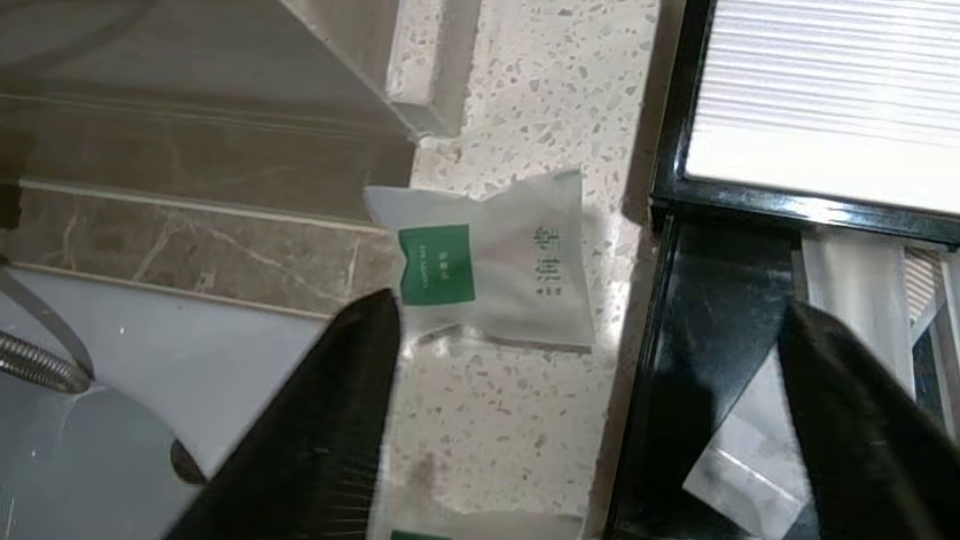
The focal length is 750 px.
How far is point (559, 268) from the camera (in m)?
0.270
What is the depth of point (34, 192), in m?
0.643
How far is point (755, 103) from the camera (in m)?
0.234
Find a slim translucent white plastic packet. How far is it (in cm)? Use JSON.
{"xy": [494, 281], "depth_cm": 27.3}
